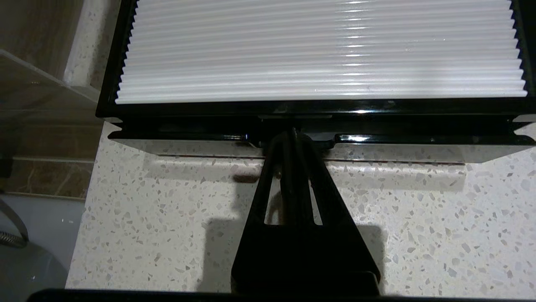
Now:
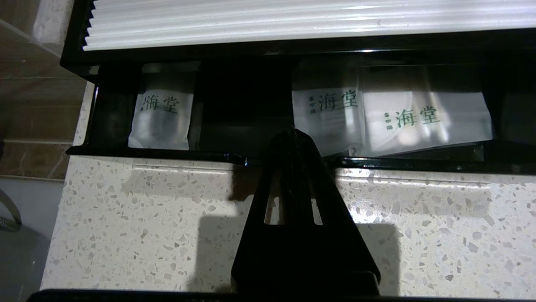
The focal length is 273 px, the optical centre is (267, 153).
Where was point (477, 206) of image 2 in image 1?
[459, 234]
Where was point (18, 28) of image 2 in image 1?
[51, 74]
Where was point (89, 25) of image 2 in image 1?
[120, 80]
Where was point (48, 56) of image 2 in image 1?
[74, 96]
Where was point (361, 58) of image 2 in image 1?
[354, 116]
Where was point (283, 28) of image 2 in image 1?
[288, 90]
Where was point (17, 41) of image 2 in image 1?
[50, 86]
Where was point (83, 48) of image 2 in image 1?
[115, 101]
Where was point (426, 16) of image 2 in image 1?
[407, 84]
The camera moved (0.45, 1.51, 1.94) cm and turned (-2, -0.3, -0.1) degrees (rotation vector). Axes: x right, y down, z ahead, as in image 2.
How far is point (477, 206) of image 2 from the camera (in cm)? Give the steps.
In image 1: (459, 234)
Lens distortion: small
Without the rotation = (459, 234) rotated by (2, 0.3, 0.1) degrees = (459, 224)
Disparity in x = 459 − 477 = -18 px
Pixels from centre = 459 − 267 = 192 px
Depth = (focal length × move right − pixels from centre × move ahead) / disparity = (273 × 0.45 − 192 × 1.94) / (-18) = (122.85 − 372.48) / (-18) = -249.63 / (-18) = 13.9 cm
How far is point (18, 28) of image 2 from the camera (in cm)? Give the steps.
In image 1: (51, 74)
Lens distortion: small
Without the rotation = (51, 74) rotated by (2, 0.3, 0.1) degrees = (51, 64)
Disparity in y = 64 − 28 = 36 px
Pixels from centre = 64 − 153 = -89 px
Depth = (focal length × move down − pixels from centre × move ahead) / disparity = (273 × 1.51 − (-89) × 1.94) / 36 = (412.23 − (-172.66)) / 36 = 584.89 / 36 = 16.2 cm
